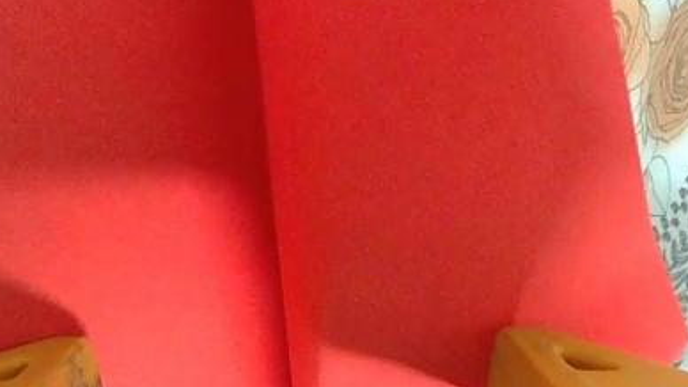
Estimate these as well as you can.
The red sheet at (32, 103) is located 1.9 inches from the end effector's fingertips.
